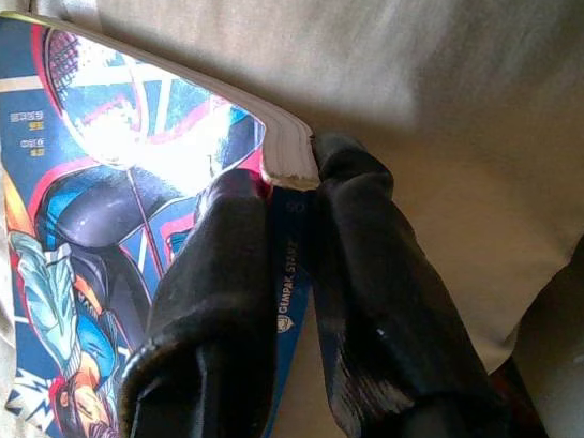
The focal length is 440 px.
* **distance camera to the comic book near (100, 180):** 15.9 cm.
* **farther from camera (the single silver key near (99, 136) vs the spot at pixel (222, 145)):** Not in frame.
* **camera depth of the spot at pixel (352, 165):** 10.5 cm.
